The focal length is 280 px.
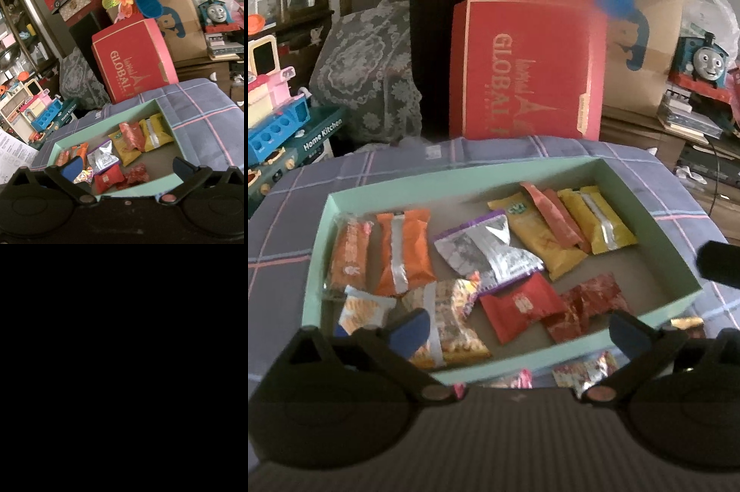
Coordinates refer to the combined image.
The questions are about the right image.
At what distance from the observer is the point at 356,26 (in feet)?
2.403

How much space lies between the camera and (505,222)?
1.084 feet

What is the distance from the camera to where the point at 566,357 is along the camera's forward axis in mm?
230

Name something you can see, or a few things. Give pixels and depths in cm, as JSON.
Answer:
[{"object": "silver wrapper", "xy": [488, 252], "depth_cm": 28.2}]

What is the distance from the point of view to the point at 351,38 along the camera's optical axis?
2.449ft

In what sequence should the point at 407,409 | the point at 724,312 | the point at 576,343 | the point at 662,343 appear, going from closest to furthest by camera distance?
1. the point at 407,409
2. the point at 662,343
3. the point at 576,343
4. the point at 724,312

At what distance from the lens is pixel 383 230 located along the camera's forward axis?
1.060ft

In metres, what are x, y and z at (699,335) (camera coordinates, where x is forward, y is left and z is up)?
(0.239, -0.226, -0.101)

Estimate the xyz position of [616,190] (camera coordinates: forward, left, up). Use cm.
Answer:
(35.4, -16.6, 7.7)

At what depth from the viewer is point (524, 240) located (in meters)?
0.323

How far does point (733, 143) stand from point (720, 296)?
2.143 feet

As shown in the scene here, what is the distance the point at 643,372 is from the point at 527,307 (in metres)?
0.197

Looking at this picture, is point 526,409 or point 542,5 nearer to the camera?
point 526,409

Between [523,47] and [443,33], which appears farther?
[443,33]

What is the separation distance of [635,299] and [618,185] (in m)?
0.156

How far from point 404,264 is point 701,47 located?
2.752 ft

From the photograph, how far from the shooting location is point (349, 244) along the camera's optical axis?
284 mm

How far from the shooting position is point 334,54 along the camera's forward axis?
2.515 ft
